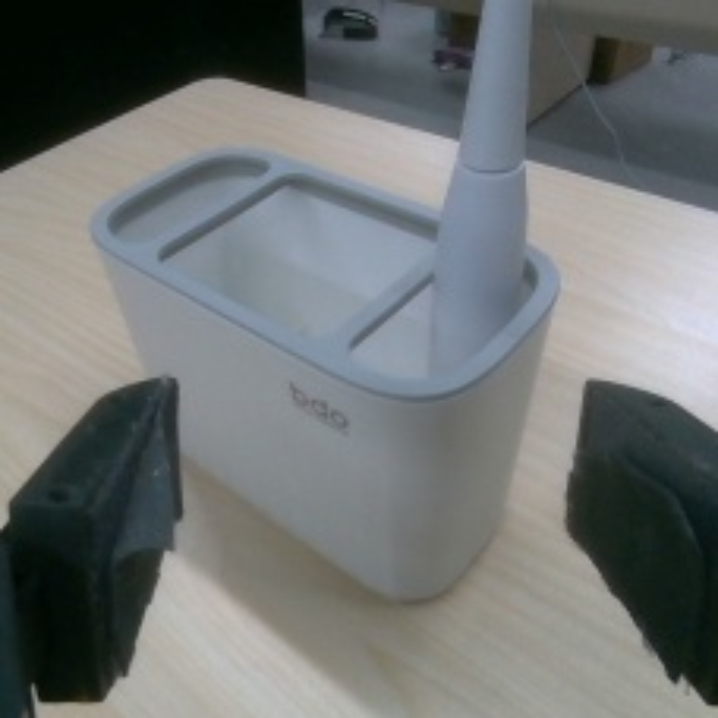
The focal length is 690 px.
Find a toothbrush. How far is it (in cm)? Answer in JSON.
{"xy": [483, 215], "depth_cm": 16.8}
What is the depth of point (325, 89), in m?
2.167
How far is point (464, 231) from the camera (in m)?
0.172
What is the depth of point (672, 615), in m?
0.076
